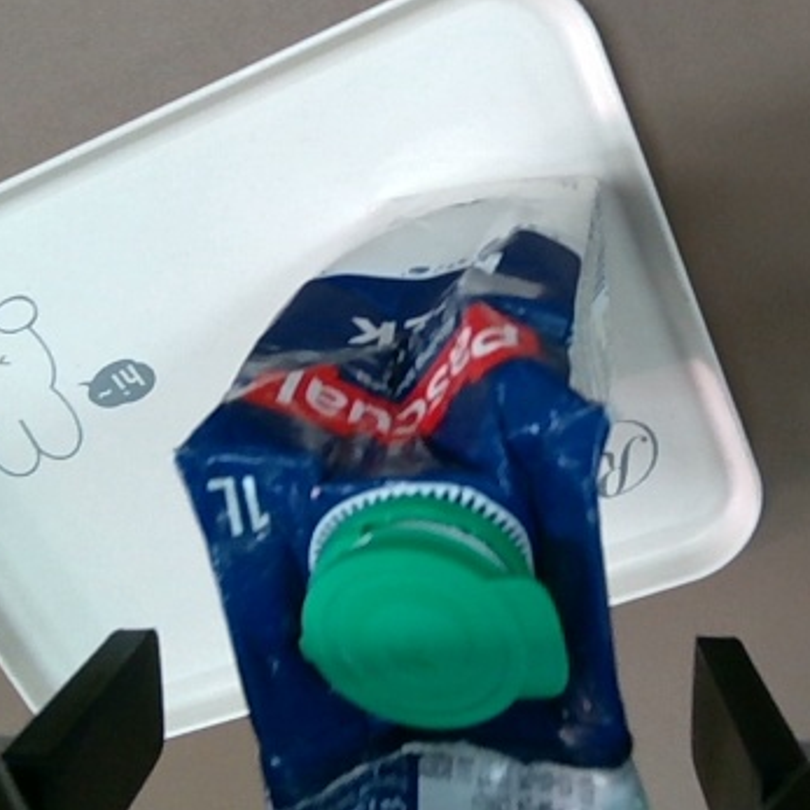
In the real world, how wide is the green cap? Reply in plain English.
It measures about 31 millimeters.
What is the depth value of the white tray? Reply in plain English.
Roughly 305 millimeters from the viewpoint.
